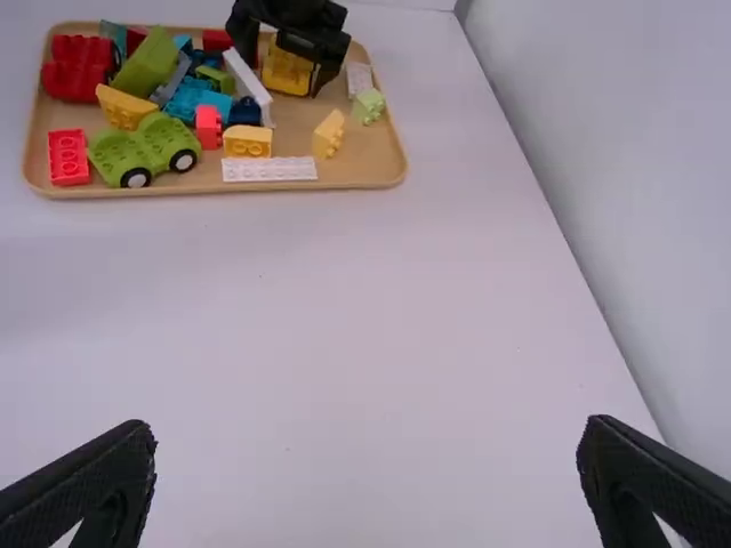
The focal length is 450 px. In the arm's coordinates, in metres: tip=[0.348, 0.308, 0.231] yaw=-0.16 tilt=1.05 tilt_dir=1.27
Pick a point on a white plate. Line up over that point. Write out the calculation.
White plate: pixel (271, 170)
Spot straight below the gripper: (287, 532)
Error right in the picture ≈ -0.046 m
Error up in the picture ≈ 0.326 m
Picture right, in the arm's axes = (cos(yaw), sin(yaw)) = (cos(-0.16), sin(-0.16)) = (0.987, -0.159)
Picture up, in the arm's axes = (-sin(yaw), cos(yaw)) = (0.159, 0.987)
Move = error right × picture right + error up × picture up = -0.046 × (0.987, -0.159) + 0.326 × (0.159, 0.987) = (0.006, 0.329) m
New position = tip + move = (0.348, 0.308) + (0.006, 0.329) = (0.354, 0.637) m
Length of the move = √(0.006² + 0.329²) = 0.329 m
Already lined up (within 0.02 m)? 0.329 ≥ 0.02, so no
